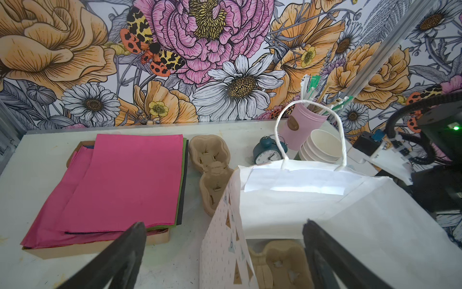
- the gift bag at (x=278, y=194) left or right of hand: Right
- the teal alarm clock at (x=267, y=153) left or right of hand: Right
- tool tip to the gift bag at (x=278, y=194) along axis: 10.1 centimeters
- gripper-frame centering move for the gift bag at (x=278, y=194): Right: 7.3 centimeters / down: 7.2 centimeters
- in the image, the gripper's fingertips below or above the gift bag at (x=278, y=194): Below
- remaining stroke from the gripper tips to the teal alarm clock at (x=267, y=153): 34.2 centimeters
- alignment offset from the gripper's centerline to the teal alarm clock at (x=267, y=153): Right: 12.7 centimeters / down: 15.7 centimeters
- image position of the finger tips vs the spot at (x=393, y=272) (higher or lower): Higher
